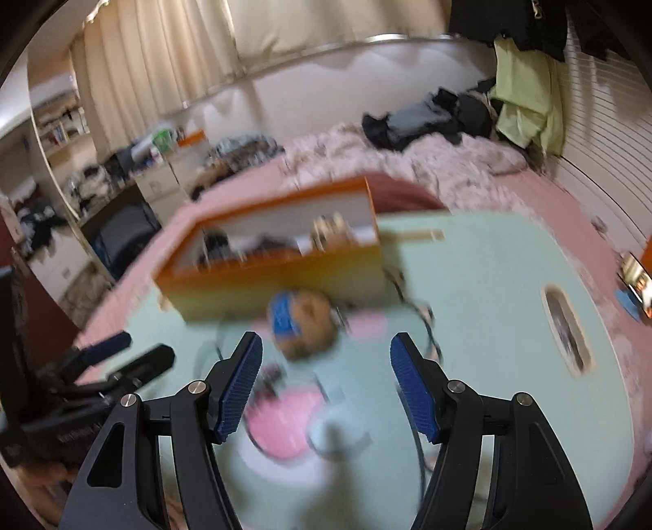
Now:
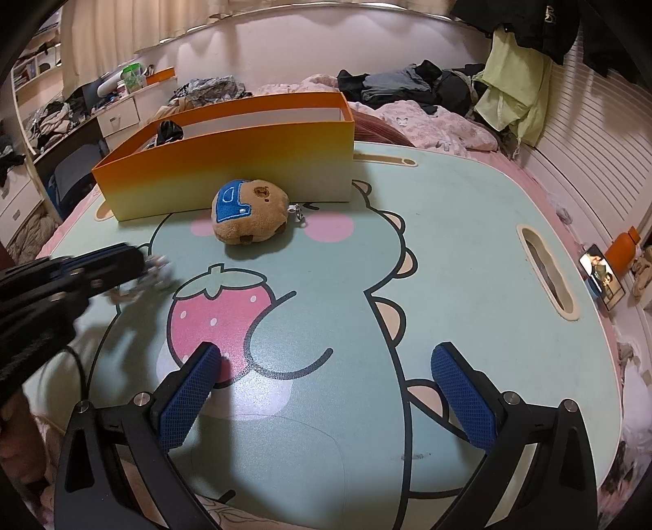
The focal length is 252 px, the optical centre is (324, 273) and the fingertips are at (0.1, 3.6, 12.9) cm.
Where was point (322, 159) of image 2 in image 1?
[356, 273]
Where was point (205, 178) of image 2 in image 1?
[257, 290]
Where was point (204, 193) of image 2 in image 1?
[258, 299]
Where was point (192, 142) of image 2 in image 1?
[244, 270]
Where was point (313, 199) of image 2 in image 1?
[351, 296]
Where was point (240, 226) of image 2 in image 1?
[296, 345]
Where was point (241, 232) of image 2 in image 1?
[296, 348]
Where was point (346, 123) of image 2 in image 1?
[372, 246]
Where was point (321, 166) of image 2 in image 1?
[356, 278]
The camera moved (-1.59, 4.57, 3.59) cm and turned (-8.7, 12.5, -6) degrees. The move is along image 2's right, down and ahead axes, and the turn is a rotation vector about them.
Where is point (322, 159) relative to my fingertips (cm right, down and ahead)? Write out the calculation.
In image 1: (356, 273)
Lens distortion: too large to triangulate
Depth ~ 15.8 cm
Right of the camera ~ -0.1 cm
Down from the camera ~ -7.7 cm
From the fingertips = (right, down, depth) - fingertips = (-0.1, -7.7, 15.8) - (0.1, 3.6, 12.9) = (-0.2, -11.3, 2.9) cm
Would the fingertips close on that exact spot? no
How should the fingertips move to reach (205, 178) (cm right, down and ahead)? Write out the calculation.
In image 1: (257, 290)
Lens distortion: too large to triangulate
Depth ~ 16.5 cm
Right of the camera ~ -9.0 cm
Down from the camera ~ -7.2 cm
From the fingertips = (right, down, depth) - fingertips = (-9.0, -7.2, 16.5) - (0.1, 3.6, 12.9) = (-9.1, -10.8, 3.6) cm
Would the fingertips close on that exact spot? no
